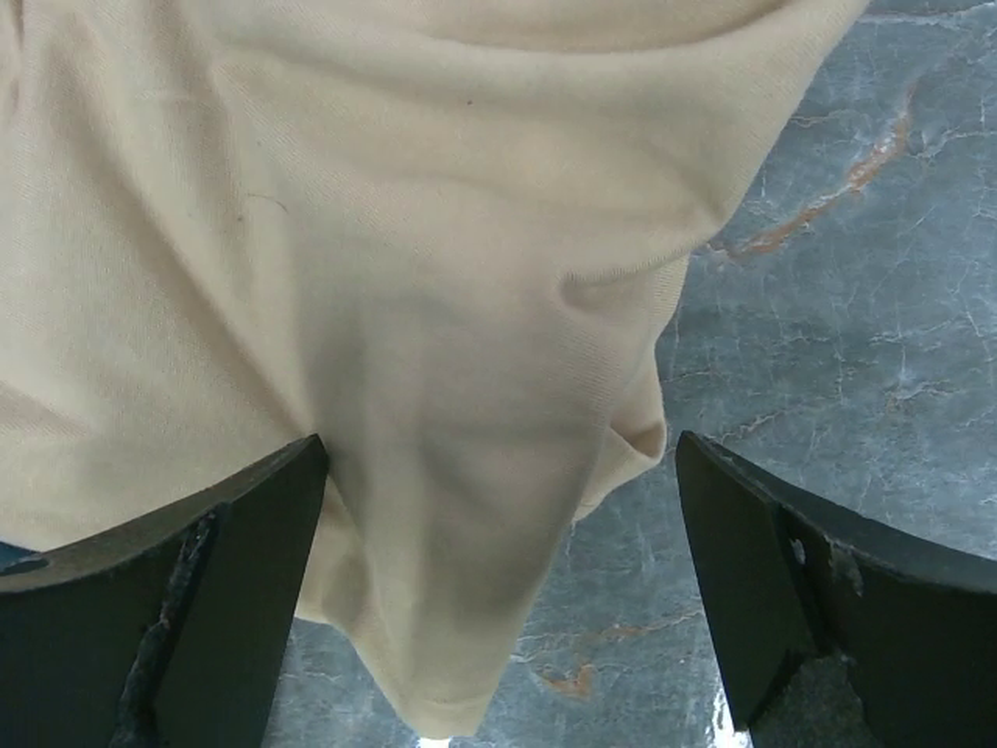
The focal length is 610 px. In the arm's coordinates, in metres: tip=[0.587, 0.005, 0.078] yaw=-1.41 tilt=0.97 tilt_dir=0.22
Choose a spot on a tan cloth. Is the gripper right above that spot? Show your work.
Tan cloth: pixel (390, 226)
Where the gripper would land: (500, 452)
Gap right in the picture: about -0.020 m
Gap up in the picture: about 0.049 m
Picture right, in the arm's axes = (cos(yaw), sin(yaw)) = (cos(-1.41), sin(-1.41)) = (0.160, -0.987)
Picture up, in the arm's axes = (-sin(yaw), cos(yaw)) = (0.987, 0.160)
Move = gap right * picture right + gap up * picture up = -0.020 * (0.160, -0.987) + 0.049 * (0.987, 0.160) = (0.045, 0.028) m
Goal = tip + move = (0.587, 0.005) + (0.045, 0.028) = (0.632, 0.033) m
Distance to move = sqrt(0.045^2 + 0.028^2) = 0.053 m
Lined up (within 0.02 m)? 0.053 >= 0.02, so no
